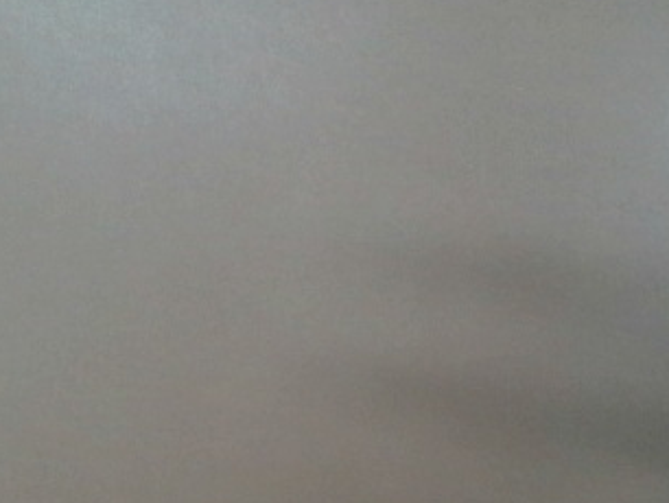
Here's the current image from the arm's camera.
Depth reading at the point at [165, 337]? A rough figure will do. Spell it out.
=> sixty-two centimetres
How far is the point at [9, 370] from me, looking through this camera? A rough figure will do. Spell it out.
=> sixty-two centimetres
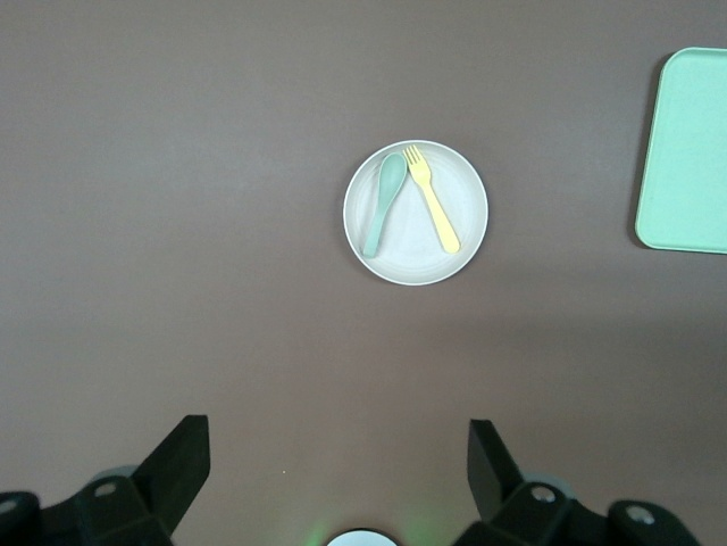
Depth reading at the point at [469, 461]? A rough figure will do. Spell it out.
=> fifteen centimetres
How far is the point at [461, 33] from me, looking through this camera? A rough figure will do. Spell it out.
=> fifty-nine centimetres
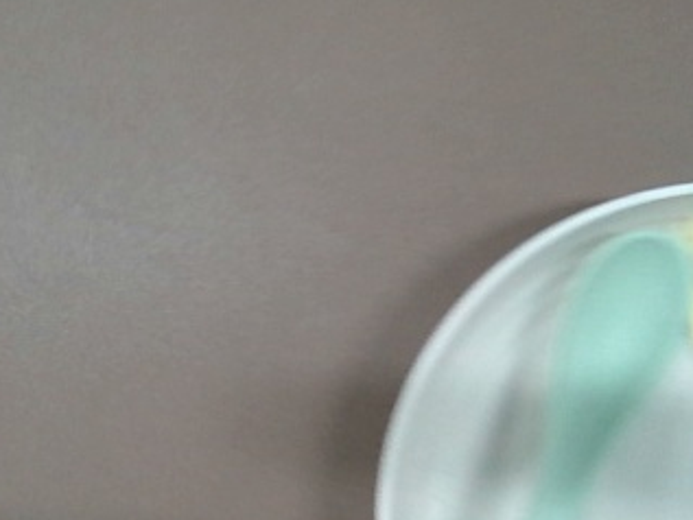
Depth reading at the point at [521, 486]? A rough figure will do. Spell it out.
=> twenty-six centimetres
How far is the point at [431, 457] from me, looking through this camera? A rough figure will do. Spell it out.
=> twenty-six centimetres
